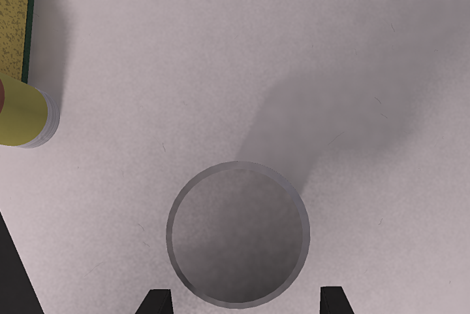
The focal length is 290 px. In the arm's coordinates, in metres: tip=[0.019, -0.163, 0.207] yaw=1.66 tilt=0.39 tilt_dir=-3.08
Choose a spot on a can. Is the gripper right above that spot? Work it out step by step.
Can: at (237, 235)
Where the gripper would land: (253, 251)
Error right in the picture: about -0.003 m
Error up in the picture: about 0.031 m
Picture right, in the arm's axes = (cos(yaw), sin(yaw)) = (cos(1.66), sin(1.66)) = (-0.089, 0.996)
Picture up, in the arm's axes = (-sin(yaw), cos(yaw)) = (-0.996, -0.089)
Move = error right * picture right + error up * picture up = -0.003 * (-0.089, 0.996) + 0.031 * (-0.996, -0.089) = (-0.031, -0.006) m
New position = tip + move = (0.019, -0.163) + (-0.031, -0.006) = (-0.012, -0.169) m
Distance to move = sqrt((-0.031)^2 + (-0.006)^2) = 0.032 m
Lined up (within 0.02 m)? 0.032 >= 0.02, so no
